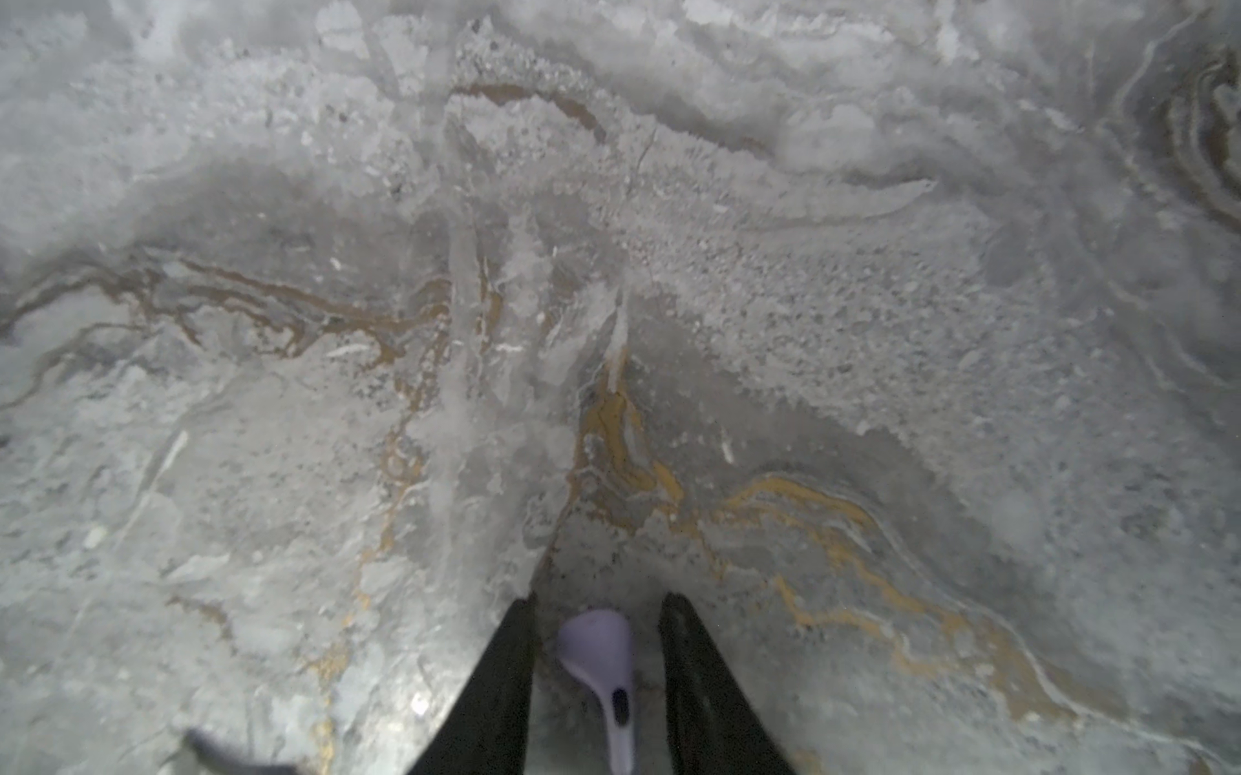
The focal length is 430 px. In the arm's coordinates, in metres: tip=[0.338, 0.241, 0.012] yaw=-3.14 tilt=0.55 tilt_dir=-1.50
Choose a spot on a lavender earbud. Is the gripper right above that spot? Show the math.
Lavender earbud: at (598, 648)
Going straight down, the gripper lands at: (593, 617)
Gap right in the image: about 0.001 m
Gap up in the image: about -0.006 m
Image right, in the arm's axes = (cos(yaw), sin(yaw)) = (cos(-3.14), sin(-3.14)) = (-1.000, -0.002)
Image up, in the arm's axes = (-sin(yaw), cos(yaw)) = (0.002, -1.000)
Move = gap right * image right + gap up * image up = 0.001 * (-1.000, -0.002) + (-0.006) * (0.002, -1.000) = (-0.001, 0.006) m
Target = tip + move = (0.338, 0.241) + (-0.001, 0.006) = (0.337, 0.247) m
Distance to move = sqrt((-0.001)^2 + 0.006^2) = 0.006 m
Lined up (within 0.02 m)? 0.006 < 0.02, so yes
